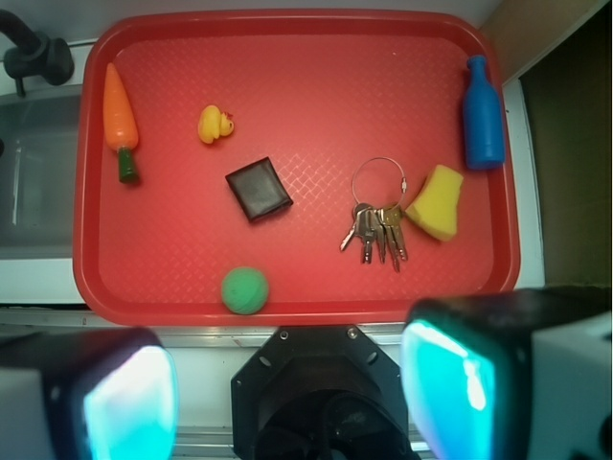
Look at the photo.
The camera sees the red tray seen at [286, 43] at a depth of 0.318m.
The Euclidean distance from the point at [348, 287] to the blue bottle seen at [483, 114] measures 0.212m.
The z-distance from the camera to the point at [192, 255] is 0.296m.
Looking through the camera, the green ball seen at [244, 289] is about 0.268m away.
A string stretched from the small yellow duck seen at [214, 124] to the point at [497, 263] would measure 0.304m.
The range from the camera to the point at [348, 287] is 0.297m.
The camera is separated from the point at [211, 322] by 0.279m.
